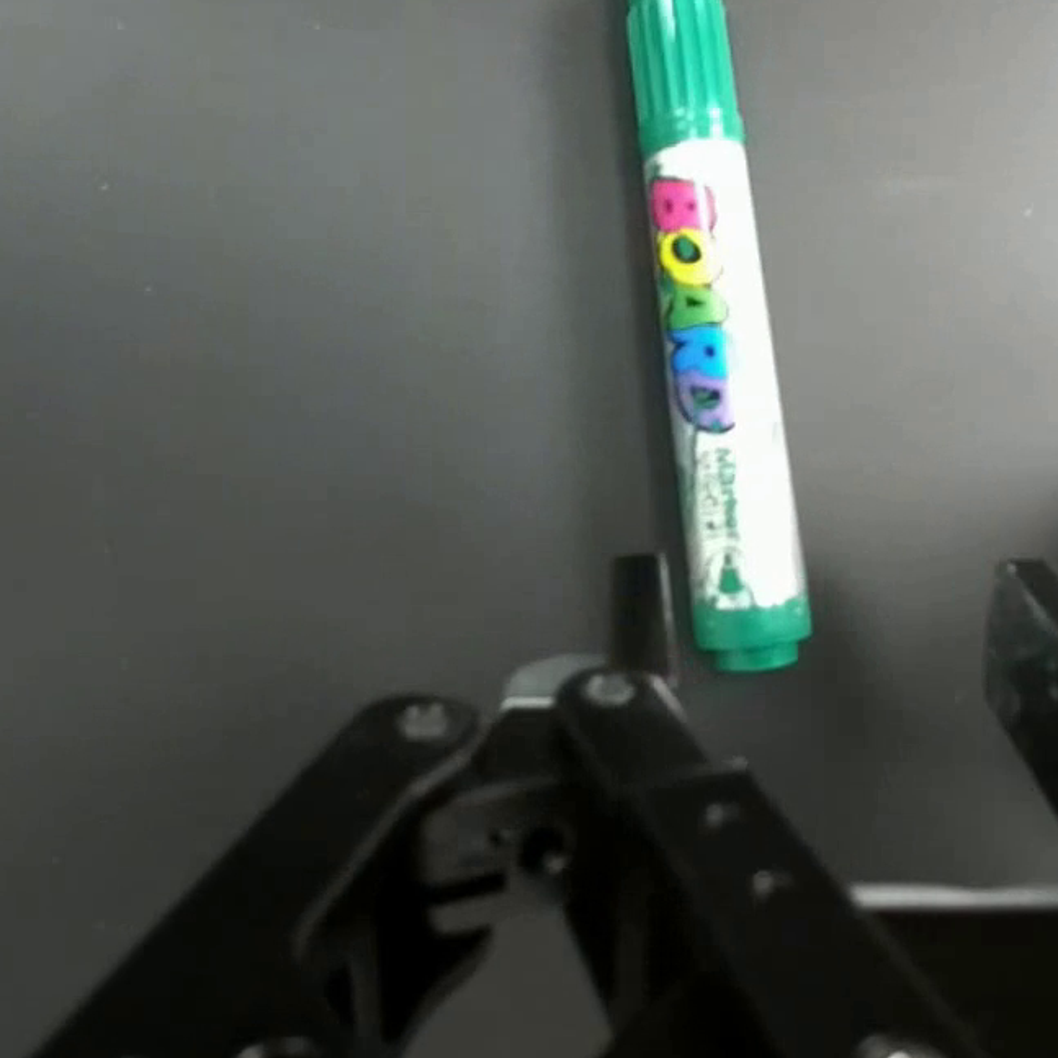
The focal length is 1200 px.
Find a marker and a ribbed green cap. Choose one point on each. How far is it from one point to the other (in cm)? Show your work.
Marker: pixel (720, 326), depth ≈ 19.4 cm
Ribbed green cap: pixel (681, 44), depth ≈ 19.6 cm
Gap across the image ≈ 4.7 cm
Depth gap = 19.6 - 19.4 = 0.2 cm
Distance = sqrt(gap across the image^2 + depth gap^2) = sqrt(4.7^2 + 0.2^2) = 4.7 cm
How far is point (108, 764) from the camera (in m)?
0.20
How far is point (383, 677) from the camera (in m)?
0.21
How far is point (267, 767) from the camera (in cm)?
20.5
